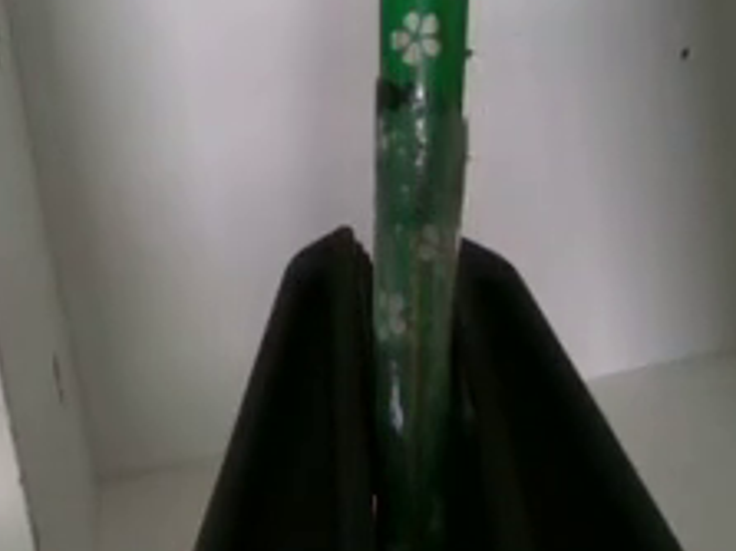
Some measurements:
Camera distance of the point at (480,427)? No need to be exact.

approximately 4in

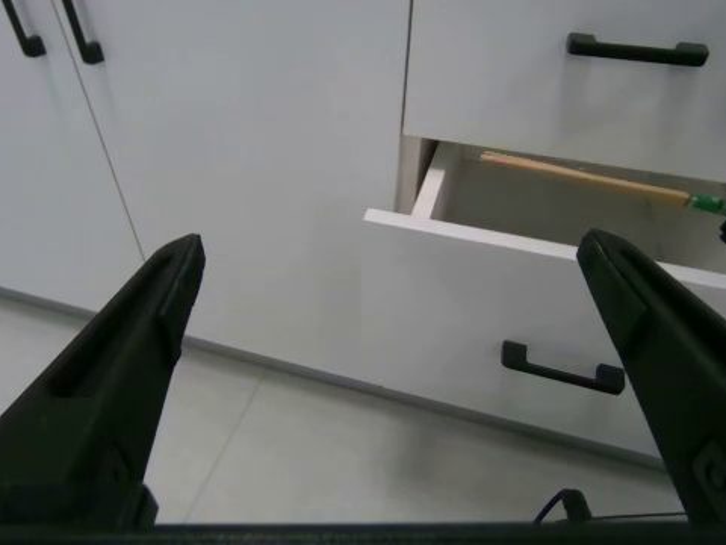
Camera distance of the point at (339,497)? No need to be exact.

approximately 29in

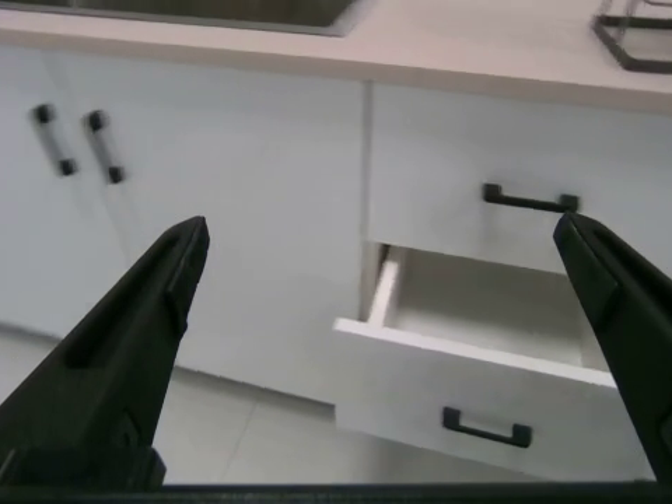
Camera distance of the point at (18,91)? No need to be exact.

approximately 23in

